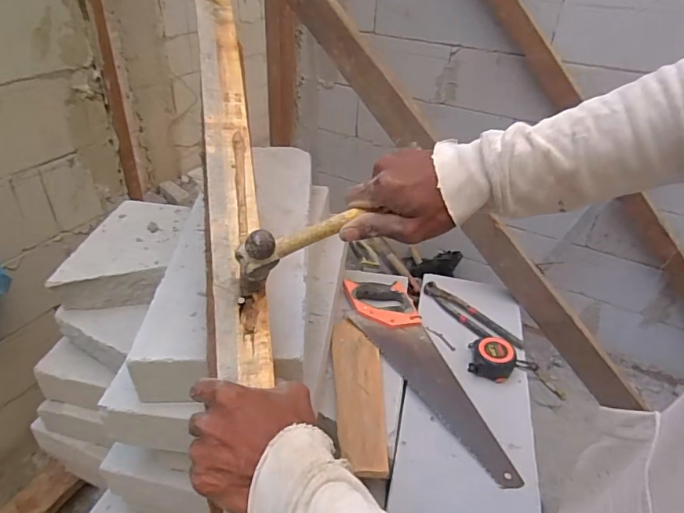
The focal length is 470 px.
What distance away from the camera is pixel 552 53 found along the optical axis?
1.484 meters

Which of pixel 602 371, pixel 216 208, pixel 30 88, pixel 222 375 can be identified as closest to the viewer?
pixel 222 375

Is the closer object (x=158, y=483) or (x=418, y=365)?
(x=158, y=483)

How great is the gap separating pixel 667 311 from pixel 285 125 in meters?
1.687

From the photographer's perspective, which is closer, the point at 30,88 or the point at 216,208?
the point at 216,208

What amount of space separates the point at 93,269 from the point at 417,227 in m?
0.572

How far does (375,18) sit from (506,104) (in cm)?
58.1

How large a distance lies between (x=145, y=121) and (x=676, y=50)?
2.305 m

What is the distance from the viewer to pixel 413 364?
816 mm

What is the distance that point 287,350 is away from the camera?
1.747ft

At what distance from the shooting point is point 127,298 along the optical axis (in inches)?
30.91

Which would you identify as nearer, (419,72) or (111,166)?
(111,166)

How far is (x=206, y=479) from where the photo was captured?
37.2 centimetres

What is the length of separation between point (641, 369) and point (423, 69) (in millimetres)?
1432

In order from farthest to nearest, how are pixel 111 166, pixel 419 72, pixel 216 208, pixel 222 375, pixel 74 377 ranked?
pixel 419 72, pixel 111 166, pixel 74 377, pixel 216 208, pixel 222 375

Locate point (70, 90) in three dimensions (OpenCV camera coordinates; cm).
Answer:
(-68.1, -41.6, 116.6)

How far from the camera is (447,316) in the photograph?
93.2 centimetres

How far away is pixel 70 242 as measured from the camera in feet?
4.263

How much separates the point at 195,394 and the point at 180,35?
2564 mm

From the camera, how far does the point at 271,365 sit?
0.450m

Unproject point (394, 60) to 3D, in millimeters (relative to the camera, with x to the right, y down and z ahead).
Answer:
(195, -737, 1776)

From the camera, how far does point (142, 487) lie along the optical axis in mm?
650

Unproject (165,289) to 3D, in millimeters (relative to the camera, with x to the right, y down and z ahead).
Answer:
(-235, 45, 623)
